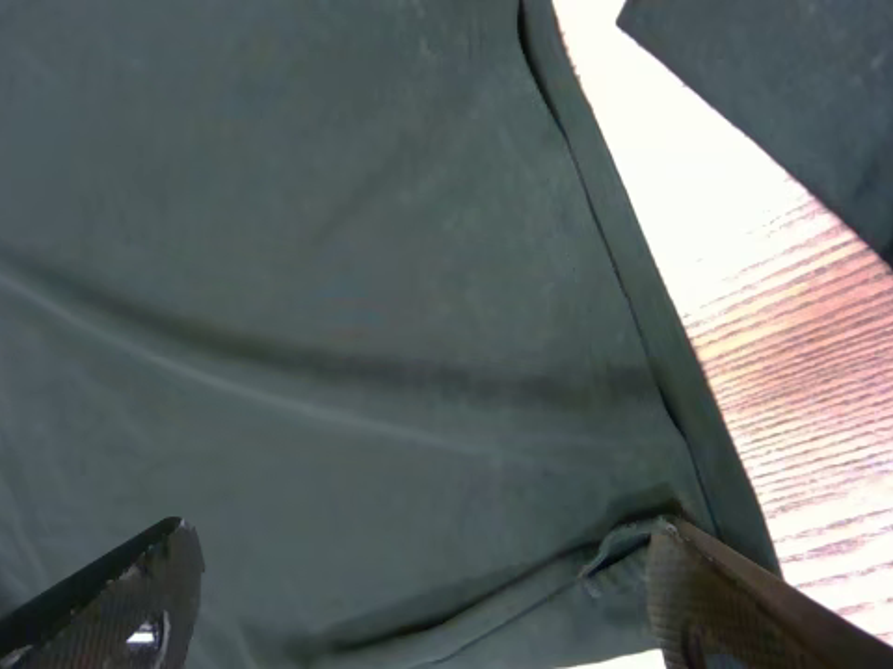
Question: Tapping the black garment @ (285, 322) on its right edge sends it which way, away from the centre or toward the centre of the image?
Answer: away from the centre

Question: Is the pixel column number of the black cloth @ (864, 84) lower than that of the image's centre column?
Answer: no

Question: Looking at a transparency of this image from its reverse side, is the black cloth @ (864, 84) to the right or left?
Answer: left

